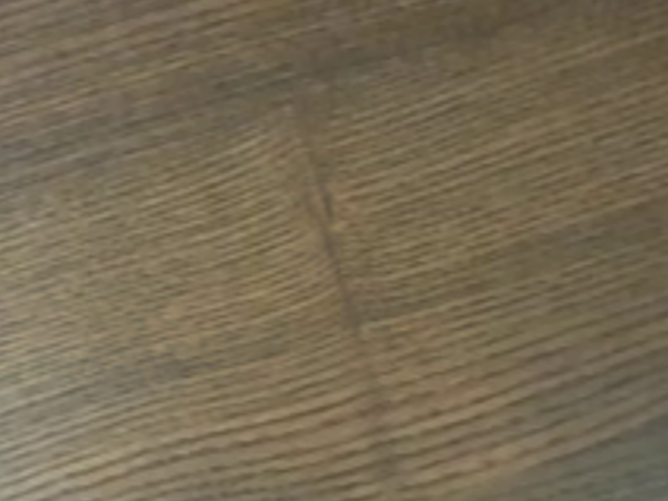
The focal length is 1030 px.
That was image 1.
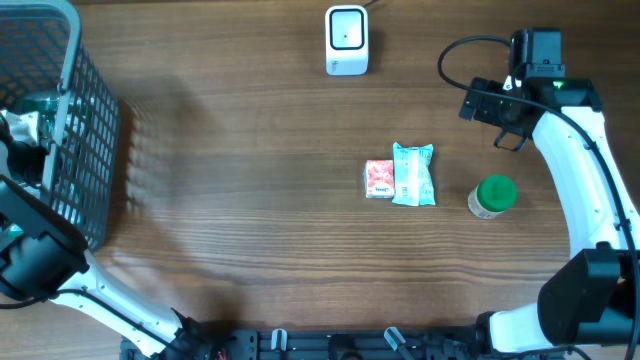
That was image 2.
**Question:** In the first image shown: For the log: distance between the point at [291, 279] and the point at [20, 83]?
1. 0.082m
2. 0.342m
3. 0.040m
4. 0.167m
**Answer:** 1

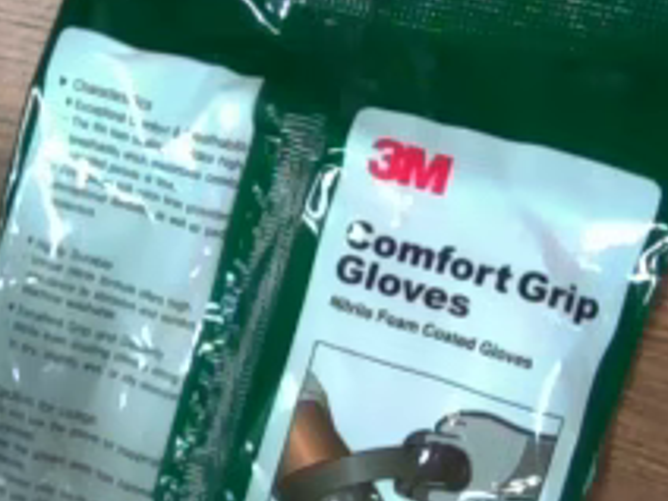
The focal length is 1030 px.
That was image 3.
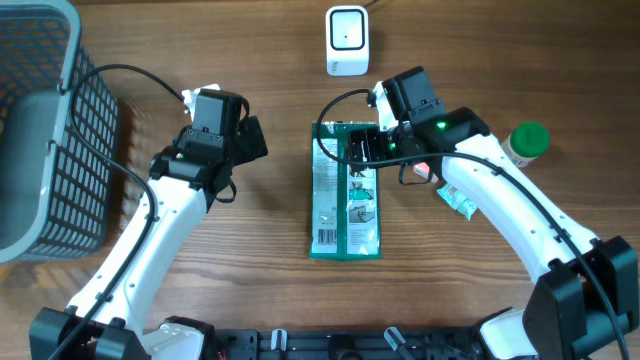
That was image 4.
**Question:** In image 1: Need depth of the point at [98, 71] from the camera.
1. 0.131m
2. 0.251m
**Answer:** 2

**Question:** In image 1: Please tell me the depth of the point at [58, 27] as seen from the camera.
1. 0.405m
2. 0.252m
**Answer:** 2

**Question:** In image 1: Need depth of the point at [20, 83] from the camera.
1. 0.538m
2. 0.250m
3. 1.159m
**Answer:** 2

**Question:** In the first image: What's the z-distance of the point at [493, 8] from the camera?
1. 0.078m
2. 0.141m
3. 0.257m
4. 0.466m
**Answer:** 3

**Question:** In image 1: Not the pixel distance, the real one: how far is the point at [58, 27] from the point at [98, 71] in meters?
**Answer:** 0.015m

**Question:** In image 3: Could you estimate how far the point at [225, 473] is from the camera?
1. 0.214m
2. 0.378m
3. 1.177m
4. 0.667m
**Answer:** 1

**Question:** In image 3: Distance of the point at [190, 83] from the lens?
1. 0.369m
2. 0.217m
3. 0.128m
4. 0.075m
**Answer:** 2

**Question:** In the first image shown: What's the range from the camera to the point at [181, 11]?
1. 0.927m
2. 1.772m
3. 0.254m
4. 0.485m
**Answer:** 3

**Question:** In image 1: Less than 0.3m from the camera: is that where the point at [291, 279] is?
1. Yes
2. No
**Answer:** 1

